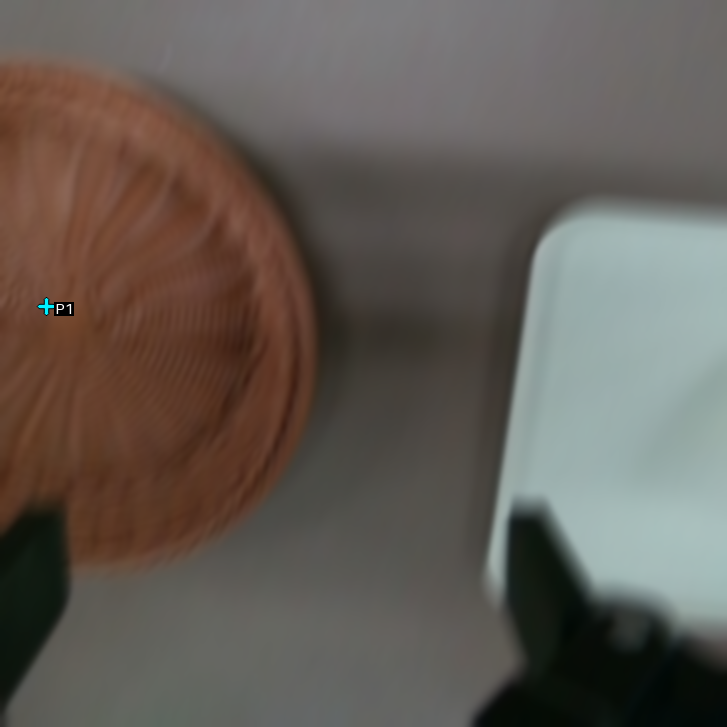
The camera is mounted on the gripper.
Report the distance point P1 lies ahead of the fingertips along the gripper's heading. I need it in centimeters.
approx. 27.6 centimeters
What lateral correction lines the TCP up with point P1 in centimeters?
left 16.3 centimeters
